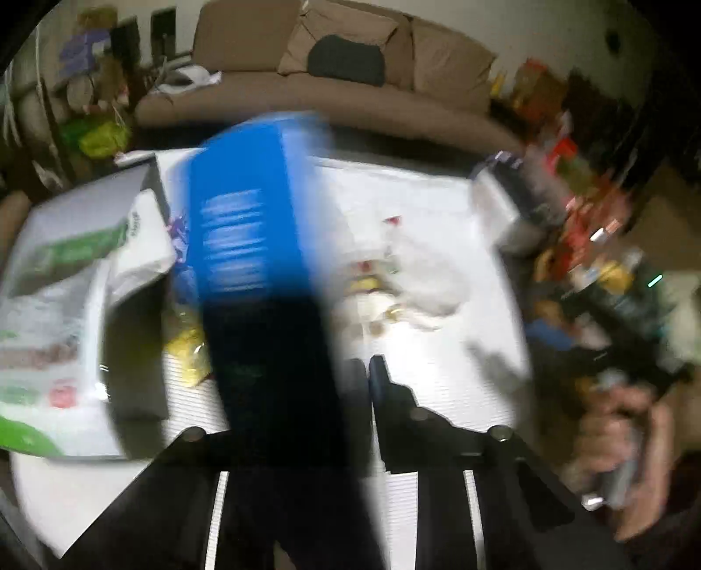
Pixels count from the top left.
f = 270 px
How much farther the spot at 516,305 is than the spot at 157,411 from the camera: two hundred six millimetres.
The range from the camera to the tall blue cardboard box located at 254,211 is seventy-six millimetres.
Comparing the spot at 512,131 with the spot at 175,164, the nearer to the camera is the spot at 175,164.
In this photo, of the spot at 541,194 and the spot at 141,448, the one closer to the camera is the spot at 141,448.
